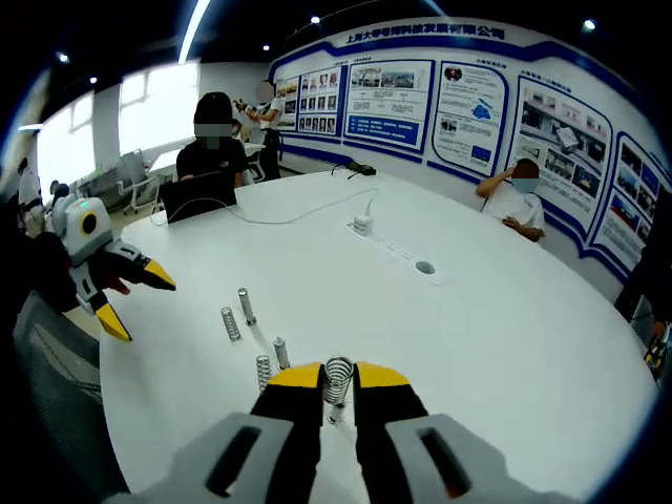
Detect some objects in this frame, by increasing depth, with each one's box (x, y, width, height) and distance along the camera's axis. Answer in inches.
silver metal pin: [238, 288, 19, 38]; 10.7 in
white power socket strip: [346, 222, 99, 64]; 15.9 in
white charger plug: [353, 198, 20, 38]; 18.9 in
black laptop: [160, 172, 77, 52]; 20.3 in

